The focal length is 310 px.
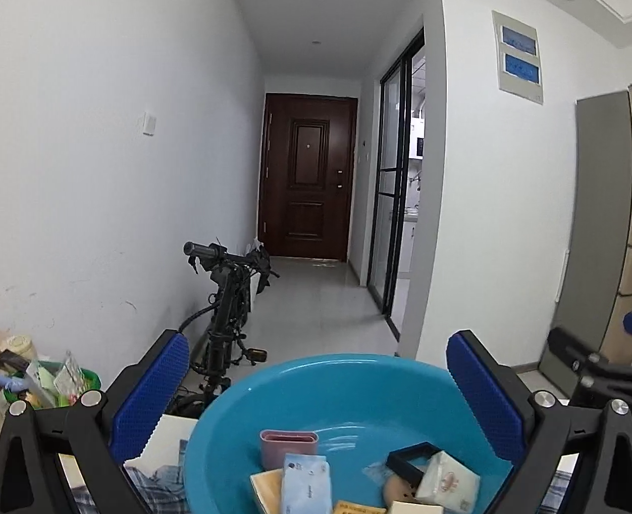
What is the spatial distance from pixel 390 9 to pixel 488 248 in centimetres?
184.9

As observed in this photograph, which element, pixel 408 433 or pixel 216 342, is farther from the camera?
pixel 216 342

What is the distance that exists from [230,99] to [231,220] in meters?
1.003

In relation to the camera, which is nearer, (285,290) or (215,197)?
(215,197)

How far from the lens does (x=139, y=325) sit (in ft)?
3.452

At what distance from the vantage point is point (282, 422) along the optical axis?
0.346m

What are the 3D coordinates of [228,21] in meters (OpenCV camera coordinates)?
(-0.611, -1.604, 1.616)

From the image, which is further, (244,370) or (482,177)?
(244,370)

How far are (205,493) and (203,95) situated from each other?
5.869 ft

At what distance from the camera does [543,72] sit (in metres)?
1.157

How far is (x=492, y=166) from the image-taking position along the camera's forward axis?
1303mm

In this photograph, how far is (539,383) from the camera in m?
1.451

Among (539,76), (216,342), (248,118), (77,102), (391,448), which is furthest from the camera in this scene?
(248,118)

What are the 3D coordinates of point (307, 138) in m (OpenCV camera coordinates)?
(-0.108, -1.495, 3.739)

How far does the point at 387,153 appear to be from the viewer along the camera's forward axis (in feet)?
8.710

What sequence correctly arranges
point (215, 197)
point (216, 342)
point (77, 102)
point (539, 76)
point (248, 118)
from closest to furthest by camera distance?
point (77, 102) < point (216, 342) < point (539, 76) < point (215, 197) < point (248, 118)

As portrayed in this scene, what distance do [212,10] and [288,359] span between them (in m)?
2.159

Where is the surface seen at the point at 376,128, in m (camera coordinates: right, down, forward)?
(0.616, -1.303, 2.933)

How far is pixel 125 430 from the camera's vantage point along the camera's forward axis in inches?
2.51

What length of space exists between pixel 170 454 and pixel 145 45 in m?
1.192

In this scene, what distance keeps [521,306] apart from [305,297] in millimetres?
1913

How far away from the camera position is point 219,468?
22.7cm

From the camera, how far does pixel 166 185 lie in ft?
4.092
